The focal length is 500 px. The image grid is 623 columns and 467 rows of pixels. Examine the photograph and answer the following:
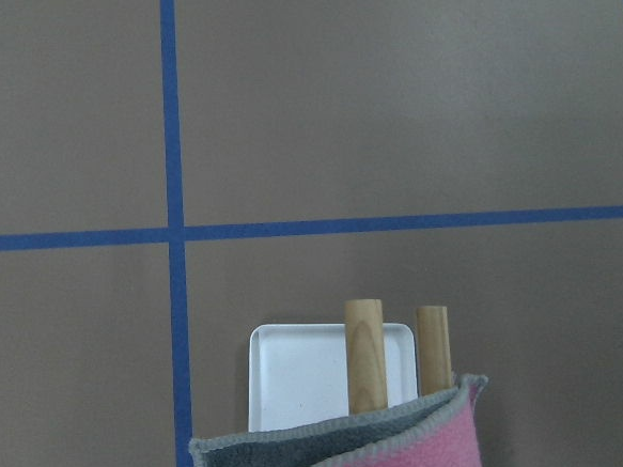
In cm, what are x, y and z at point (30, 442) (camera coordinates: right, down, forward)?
(-15.7, 11.7, 27.3)

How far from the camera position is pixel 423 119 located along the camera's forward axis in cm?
37.5

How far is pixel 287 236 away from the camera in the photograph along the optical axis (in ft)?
1.09

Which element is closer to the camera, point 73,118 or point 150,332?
point 150,332

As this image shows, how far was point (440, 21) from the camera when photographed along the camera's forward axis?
1.318 ft

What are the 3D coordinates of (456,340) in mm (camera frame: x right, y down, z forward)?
(98, 72, 335)

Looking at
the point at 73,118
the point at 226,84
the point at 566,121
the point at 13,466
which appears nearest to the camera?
the point at 13,466

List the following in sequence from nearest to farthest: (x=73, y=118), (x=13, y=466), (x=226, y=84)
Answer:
1. (x=13, y=466)
2. (x=73, y=118)
3. (x=226, y=84)

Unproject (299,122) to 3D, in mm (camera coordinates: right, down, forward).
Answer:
(-8, -79, 356)

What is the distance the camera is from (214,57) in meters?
0.36

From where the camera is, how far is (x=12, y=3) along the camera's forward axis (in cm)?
34.0

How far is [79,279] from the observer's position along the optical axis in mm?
301

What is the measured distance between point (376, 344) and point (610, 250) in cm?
27.8

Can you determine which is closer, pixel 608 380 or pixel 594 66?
pixel 608 380

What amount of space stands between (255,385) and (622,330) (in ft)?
0.87

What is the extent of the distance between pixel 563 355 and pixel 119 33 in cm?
38.3

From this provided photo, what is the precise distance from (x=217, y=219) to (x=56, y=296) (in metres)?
0.11

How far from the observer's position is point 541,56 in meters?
0.41

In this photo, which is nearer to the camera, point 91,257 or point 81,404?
point 81,404

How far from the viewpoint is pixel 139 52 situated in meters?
0.35

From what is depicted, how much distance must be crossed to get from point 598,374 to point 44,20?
0.46 meters

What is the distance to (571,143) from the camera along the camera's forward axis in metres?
0.39

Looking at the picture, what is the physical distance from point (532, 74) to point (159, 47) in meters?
0.29
